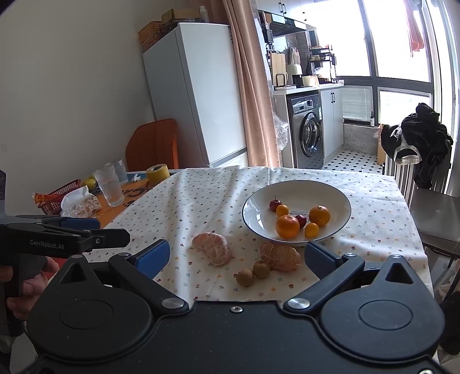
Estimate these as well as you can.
If the lens is focused on the yellow roll, should I tell the photographer to turn the focus nearer or farther to sharpen the orange at [286, 226]?
Answer: Nearer.
Would pushing the orange at [286, 226] away from the yellow roll send it rightward in this image?
Answer: Yes.
Is `depth(the yellow roll) - depth(the small red fruit at [302, 220])` negative or positive?
Answer: Positive.
If the small red fruit at [302, 220] were slid straight toward the yellow roll, would it move left or right across the image?
Answer: Left.
To slide the white bowl at [301, 195] away from the centre of the photo, which side of it should you push on, left or right?
Answer: Left.
If this photo were flipped left to right, which half would the part of the white bowl at [301, 195] appear in, right or left?
Answer: Left.
